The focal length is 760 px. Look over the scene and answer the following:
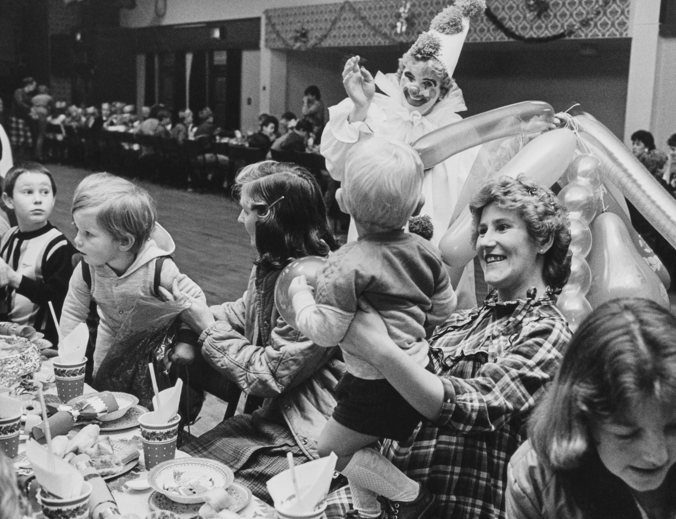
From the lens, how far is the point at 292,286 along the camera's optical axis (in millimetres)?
1719

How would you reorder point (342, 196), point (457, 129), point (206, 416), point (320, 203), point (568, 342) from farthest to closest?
point (206, 416) → point (457, 129) → point (320, 203) → point (342, 196) → point (568, 342)

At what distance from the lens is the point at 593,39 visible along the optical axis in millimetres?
7503

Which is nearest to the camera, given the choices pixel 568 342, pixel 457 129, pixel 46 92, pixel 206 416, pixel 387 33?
pixel 568 342

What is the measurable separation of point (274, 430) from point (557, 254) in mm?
840

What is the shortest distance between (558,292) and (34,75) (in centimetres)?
522

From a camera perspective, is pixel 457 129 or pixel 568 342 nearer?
pixel 568 342

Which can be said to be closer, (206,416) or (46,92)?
(206,416)

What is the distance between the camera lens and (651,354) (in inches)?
36.8

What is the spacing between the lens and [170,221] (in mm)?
6704

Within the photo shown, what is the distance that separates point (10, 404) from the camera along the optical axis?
146 cm

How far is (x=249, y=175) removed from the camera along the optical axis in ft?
6.94

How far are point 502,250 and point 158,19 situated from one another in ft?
16.5

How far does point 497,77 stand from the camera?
804 centimetres

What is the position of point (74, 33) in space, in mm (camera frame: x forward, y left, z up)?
(5835, 2019, 1728)

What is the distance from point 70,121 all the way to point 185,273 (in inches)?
67.7

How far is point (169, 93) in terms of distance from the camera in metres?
6.72

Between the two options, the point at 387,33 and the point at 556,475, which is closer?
the point at 556,475

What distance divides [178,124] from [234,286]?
1.93 meters

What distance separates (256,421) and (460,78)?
5848 mm

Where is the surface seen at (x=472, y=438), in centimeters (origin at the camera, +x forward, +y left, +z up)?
(159, -28, -37)

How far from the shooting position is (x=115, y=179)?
7.47 feet

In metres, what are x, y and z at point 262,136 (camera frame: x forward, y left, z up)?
(7.56, 0.74, 1.22)
